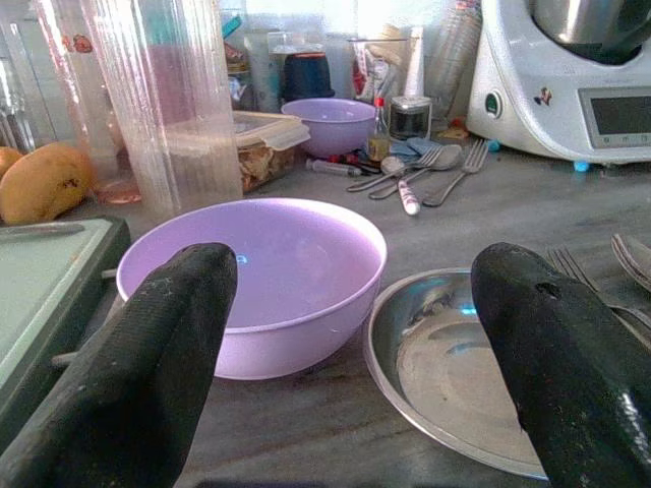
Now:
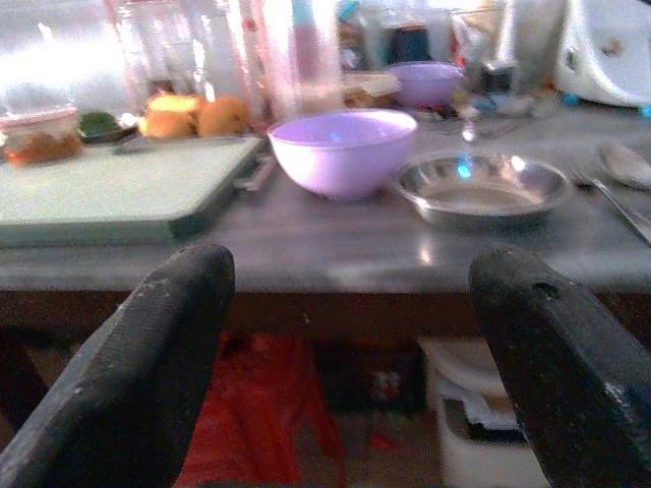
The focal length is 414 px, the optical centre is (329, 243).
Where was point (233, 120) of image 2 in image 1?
[64, 186]
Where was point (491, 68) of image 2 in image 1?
[404, 107]
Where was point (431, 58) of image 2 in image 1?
[334, 92]
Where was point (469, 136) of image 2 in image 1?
[412, 208]
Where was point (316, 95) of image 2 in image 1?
[199, 157]
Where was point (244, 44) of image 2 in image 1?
[72, 70]
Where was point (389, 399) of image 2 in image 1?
out of view
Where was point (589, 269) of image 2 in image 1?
out of view
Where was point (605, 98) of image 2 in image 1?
[534, 148]
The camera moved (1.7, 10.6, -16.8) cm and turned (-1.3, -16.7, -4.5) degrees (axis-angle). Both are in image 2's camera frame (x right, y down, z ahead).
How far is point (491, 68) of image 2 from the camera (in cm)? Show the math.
Match in image 1: (404, 107)
Lens distortion: small
Corrected for the turn = (404, 107) rotated by (1.3, 16.7, 4.5) degrees = (554, 93)
Shift in x = 554 − 491 = 63 px
Pixels from centre = 554 − 329 = 225 px
Depth = (focal length × move right − pixels from centre × move ahead) ÷ shift = (414 × 1.7 − 225 × (-16.8)) ÷ 63 = (703.8 − (-3780)) ÷ 63 = 4483.8 ÷ 63 = 71.2 cm
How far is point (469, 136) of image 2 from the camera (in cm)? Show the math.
Match in image 1: (412, 208)
Lens distortion: small
Corrected for the turn = (412, 208) rotated by (1.3, 16.7, 4.5) degrees = (553, 207)
Shift in x = 553 − 469 = 84 px
Pixels from centre = 553 − 329 = 224 px
Depth = (focal length × move right − pixels from centre × move ahead) ÷ shift = (414 × 1.7 − 224 × (-16.8)) ÷ 84 = (703.8 − (-3763.2)) ÷ 84 = 4467 ÷ 84 = 53.2 cm
